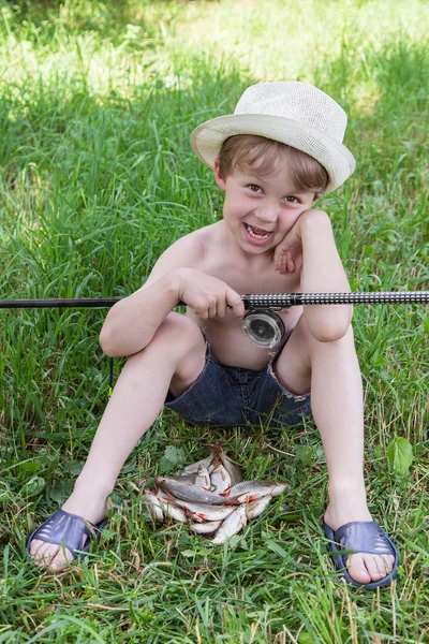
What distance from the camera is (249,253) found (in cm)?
251

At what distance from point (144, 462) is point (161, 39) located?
427cm

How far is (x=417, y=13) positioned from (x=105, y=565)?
5744 mm

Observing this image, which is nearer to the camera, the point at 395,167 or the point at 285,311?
the point at 285,311

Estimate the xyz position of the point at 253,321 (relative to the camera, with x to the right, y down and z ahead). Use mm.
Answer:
(113, -2, 2451)

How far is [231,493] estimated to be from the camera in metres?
2.41

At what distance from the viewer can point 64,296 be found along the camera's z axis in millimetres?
3004

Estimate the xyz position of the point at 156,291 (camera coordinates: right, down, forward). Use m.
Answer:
(-0.16, -0.08, 2.28)

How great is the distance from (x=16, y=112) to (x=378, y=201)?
185 centimetres

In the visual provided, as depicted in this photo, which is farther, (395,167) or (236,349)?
(395,167)

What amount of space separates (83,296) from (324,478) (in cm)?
111

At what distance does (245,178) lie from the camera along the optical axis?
2.32 m

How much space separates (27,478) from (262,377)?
2.45ft

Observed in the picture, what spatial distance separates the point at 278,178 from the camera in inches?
89.8

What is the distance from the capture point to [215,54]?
5.77 m

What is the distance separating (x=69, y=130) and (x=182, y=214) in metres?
1.06

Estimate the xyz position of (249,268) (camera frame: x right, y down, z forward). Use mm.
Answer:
(103, -157, 2508)

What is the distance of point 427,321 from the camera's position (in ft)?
9.27

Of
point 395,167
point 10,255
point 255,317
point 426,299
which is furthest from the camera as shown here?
point 395,167

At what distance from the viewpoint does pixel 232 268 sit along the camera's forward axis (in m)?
2.51

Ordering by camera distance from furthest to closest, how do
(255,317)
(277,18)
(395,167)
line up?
(277,18), (395,167), (255,317)

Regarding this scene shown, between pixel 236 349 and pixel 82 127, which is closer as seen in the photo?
pixel 236 349

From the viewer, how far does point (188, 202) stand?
3.55m
